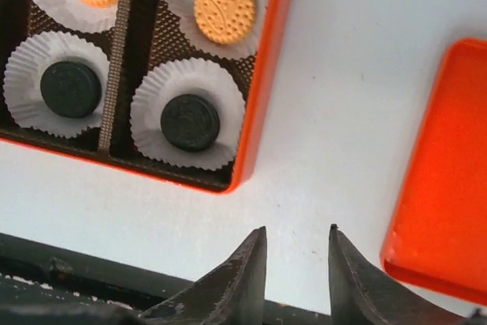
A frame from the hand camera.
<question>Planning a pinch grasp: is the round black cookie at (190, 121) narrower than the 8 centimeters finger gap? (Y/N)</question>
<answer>Y</answer>
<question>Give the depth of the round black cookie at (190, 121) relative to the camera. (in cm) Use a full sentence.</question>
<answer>As far as I can tell, the round black cookie at (190, 121) is 30.3 centimeters from the camera.</answer>
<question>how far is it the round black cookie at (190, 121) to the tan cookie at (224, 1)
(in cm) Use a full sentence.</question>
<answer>distance from the round black cookie at (190, 121) to the tan cookie at (224, 1) is roughly 9.5 centimeters</answer>
